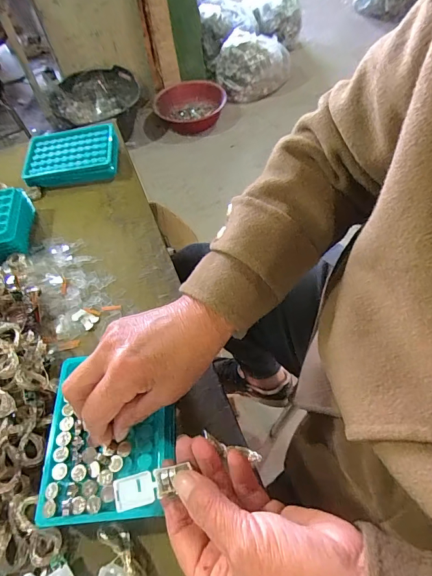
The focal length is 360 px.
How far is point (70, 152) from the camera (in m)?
0.523
